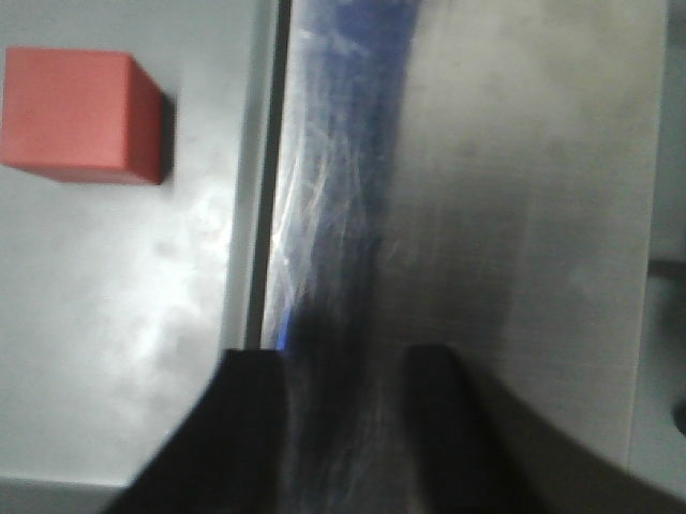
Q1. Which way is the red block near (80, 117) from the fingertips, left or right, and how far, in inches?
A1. Roughly 2.7 in to the left.

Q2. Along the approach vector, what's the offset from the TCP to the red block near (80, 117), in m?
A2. About 0.045 m, forward only.

